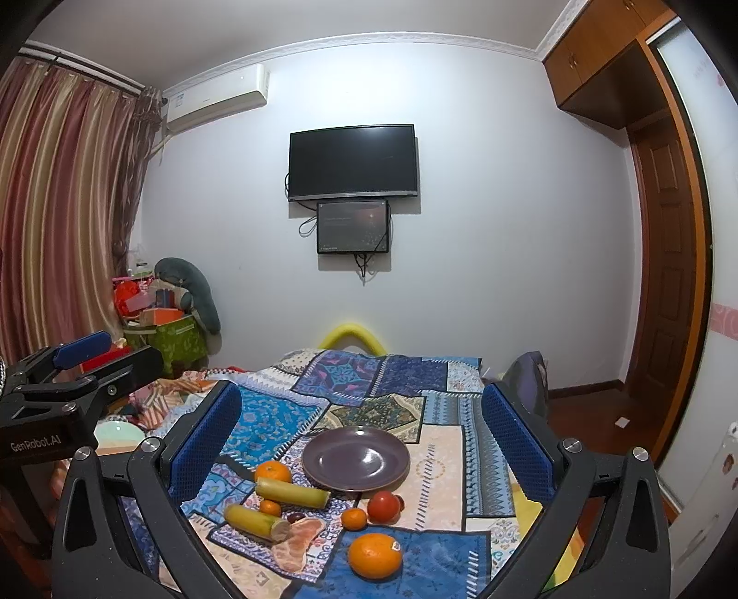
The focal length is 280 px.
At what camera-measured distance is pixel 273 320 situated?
1.704 meters

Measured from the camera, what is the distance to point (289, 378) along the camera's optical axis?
2.562ft

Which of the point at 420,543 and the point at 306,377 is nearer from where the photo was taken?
the point at 420,543

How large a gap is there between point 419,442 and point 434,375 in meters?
0.286

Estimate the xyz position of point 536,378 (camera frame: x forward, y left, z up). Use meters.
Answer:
(1.322, -0.972, -0.405)

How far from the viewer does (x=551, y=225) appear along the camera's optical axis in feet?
4.586

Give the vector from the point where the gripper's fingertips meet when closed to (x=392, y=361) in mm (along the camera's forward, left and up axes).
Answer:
(776, -103, -144)

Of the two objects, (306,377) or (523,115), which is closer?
(306,377)

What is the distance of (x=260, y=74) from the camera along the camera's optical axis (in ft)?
4.328

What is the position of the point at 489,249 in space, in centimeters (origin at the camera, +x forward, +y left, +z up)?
(147.9, -73.1, 32.1)

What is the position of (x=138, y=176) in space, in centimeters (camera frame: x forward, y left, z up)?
(152.5, 171.2, 99.4)

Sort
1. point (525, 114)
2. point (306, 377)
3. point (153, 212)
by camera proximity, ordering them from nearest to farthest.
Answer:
point (306, 377) → point (525, 114) → point (153, 212)

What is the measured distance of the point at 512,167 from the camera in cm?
137.4

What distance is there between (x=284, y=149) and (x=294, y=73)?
62.2cm

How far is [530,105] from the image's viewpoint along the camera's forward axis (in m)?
1.266

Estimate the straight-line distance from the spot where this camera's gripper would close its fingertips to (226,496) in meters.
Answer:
0.412

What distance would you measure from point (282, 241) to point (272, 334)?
576mm

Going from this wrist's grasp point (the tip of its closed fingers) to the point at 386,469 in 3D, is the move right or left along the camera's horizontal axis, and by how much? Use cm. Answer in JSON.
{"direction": "right", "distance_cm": 4.4}

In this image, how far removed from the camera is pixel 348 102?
1.426 m

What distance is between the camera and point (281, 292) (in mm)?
1669

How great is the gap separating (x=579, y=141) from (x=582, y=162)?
16.0 centimetres

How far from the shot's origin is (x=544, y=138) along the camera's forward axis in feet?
4.264

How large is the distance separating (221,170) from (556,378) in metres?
2.663

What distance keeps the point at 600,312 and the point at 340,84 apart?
2.284 m

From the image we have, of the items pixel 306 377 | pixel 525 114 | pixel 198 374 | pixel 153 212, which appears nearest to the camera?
pixel 306 377

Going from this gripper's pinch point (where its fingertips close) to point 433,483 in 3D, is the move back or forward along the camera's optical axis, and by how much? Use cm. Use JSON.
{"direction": "forward", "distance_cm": 27.8}

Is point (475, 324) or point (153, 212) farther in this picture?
point (153, 212)
